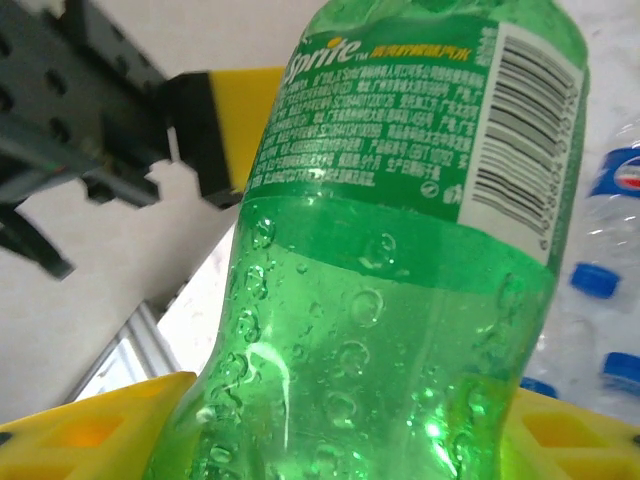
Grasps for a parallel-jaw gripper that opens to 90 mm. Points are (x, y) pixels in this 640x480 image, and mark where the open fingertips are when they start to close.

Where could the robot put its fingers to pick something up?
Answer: [[583, 309], [605, 264]]

